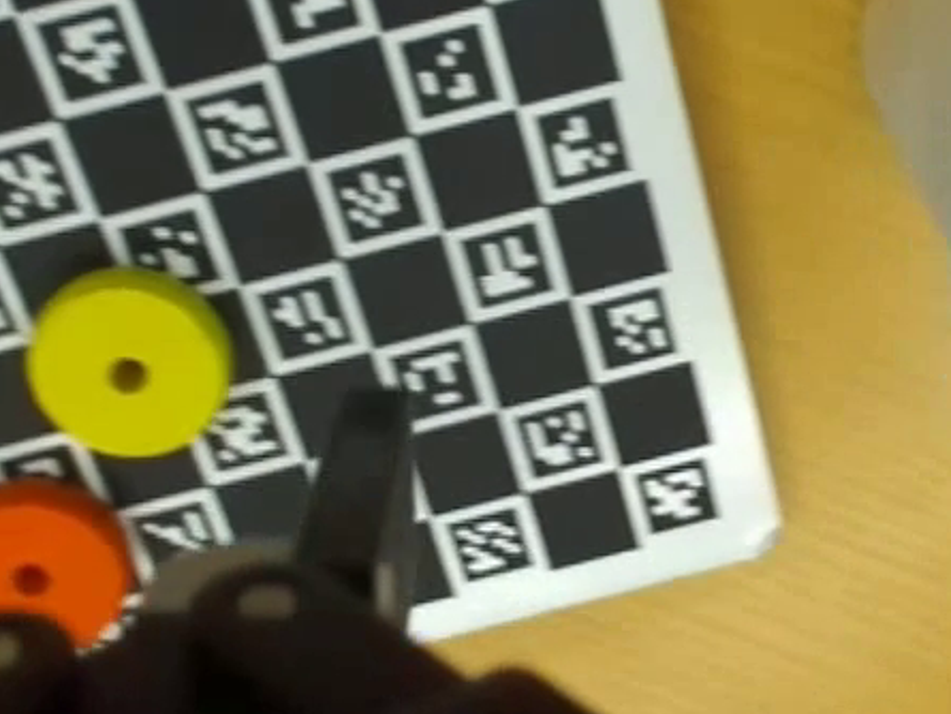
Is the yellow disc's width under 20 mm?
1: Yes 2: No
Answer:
2
